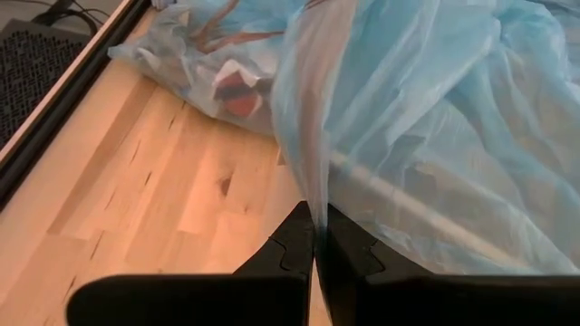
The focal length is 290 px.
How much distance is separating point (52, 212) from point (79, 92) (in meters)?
0.173

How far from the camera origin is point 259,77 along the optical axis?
364 millimetres

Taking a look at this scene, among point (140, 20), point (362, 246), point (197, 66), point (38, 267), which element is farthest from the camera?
point (140, 20)

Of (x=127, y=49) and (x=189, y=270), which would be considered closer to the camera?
(x=189, y=270)

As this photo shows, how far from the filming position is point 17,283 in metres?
0.294

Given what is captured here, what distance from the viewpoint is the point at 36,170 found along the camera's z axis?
0.350 meters

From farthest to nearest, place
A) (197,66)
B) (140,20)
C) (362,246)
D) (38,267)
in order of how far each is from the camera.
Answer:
(140,20), (197,66), (38,267), (362,246)

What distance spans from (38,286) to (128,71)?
1.018 ft

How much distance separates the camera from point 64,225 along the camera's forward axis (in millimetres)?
328

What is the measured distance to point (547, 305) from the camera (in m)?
0.036

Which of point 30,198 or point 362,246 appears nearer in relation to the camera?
point 362,246

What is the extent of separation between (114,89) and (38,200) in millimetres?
182

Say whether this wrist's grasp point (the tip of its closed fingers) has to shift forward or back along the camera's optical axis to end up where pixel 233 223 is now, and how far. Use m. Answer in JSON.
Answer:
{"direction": "forward", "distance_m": 0.261}

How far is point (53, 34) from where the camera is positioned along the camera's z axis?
0.759 metres

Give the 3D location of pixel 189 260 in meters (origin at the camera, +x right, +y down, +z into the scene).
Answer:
(-0.118, 0.109, 0.338)

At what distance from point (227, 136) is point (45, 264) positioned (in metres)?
0.255

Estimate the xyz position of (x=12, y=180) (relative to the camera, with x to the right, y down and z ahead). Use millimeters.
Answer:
(-320, 17, 332)

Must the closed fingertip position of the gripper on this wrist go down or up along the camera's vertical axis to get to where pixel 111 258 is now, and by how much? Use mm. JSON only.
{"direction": "down", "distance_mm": 84}

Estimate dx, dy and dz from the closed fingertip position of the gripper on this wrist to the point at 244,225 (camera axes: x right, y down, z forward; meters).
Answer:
(-0.071, 0.057, 0.262)

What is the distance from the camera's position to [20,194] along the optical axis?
334 mm

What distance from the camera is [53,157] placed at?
0.362m

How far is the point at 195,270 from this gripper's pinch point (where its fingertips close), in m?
0.275

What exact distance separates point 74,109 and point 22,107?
1.277 feet

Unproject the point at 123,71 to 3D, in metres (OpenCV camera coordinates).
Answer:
(-0.259, -0.144, 0.447)

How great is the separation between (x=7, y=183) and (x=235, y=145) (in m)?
0.262

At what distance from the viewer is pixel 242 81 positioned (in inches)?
14.47

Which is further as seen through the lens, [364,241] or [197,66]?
[197,66]
